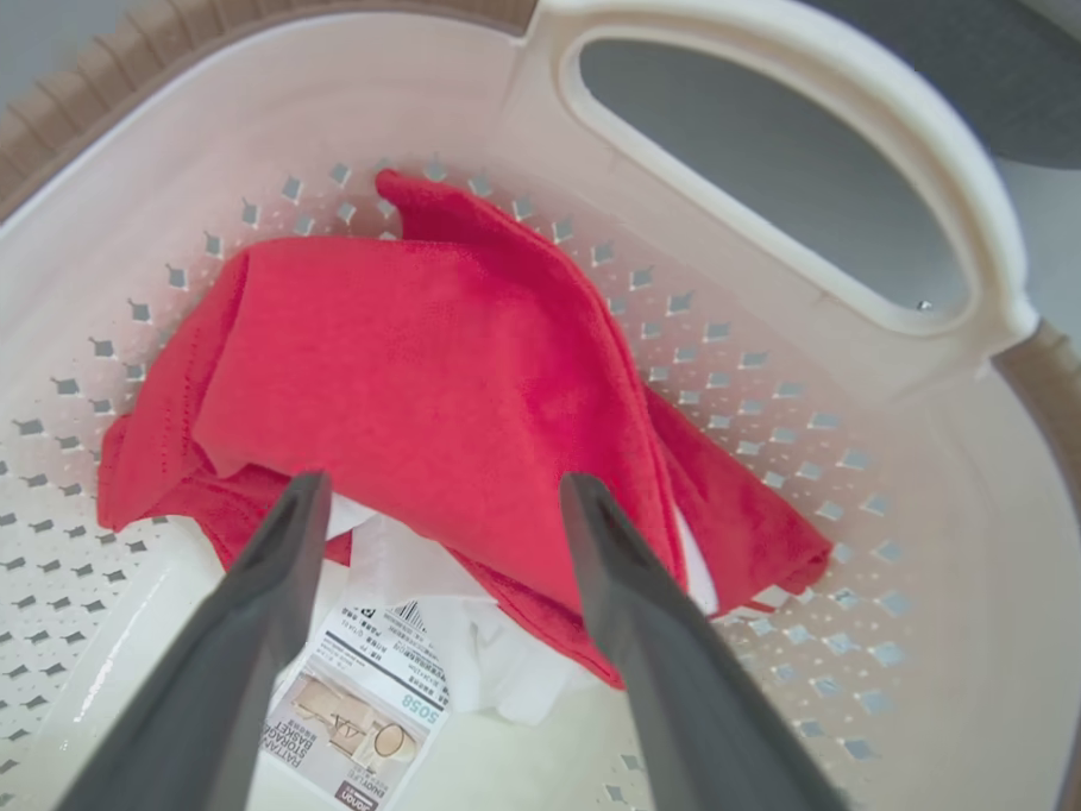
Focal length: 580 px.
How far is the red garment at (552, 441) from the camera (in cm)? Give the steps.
Real size ≈ 18.4 cm
Edges: (181, 326), (804, 520)
Size in pixels = sqrt((804 - 181)^2 + (520 - 326)^2) = 653 px
Depth = focal length * real size / size in pixels = 580 * 18.4 / 653 = 16.3 cm
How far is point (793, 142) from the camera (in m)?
0.325
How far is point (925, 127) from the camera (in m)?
0.089
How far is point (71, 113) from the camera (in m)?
0.110
